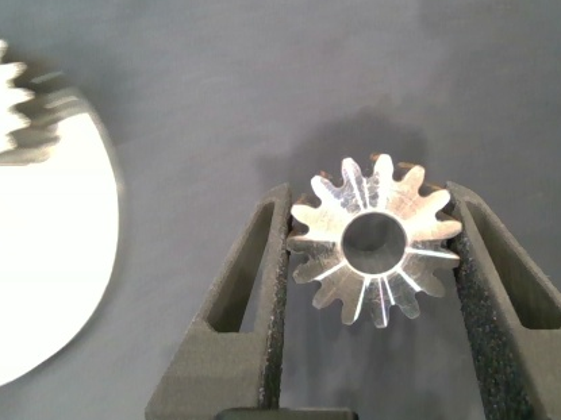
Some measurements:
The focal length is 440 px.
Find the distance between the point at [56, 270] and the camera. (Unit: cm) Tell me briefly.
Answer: The distance from the camera to the point at [56, 270] is 17.2cm.
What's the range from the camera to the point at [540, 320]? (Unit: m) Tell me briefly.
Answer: The range from the camera to the point at [540, 320] is 0.078m.
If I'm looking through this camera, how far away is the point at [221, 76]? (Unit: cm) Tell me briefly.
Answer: From the lens, the point at [221, 76] is about 16.1cm away.
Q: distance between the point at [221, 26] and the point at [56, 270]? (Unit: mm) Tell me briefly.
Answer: The point at [56, 270] lies at a distance from the point at [221, 26] of about 108mm.
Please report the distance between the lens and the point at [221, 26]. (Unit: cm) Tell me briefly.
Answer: The estimated depth of the point at [221, 26] from the camera is 15.9cm.
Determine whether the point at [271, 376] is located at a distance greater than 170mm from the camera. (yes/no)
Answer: no
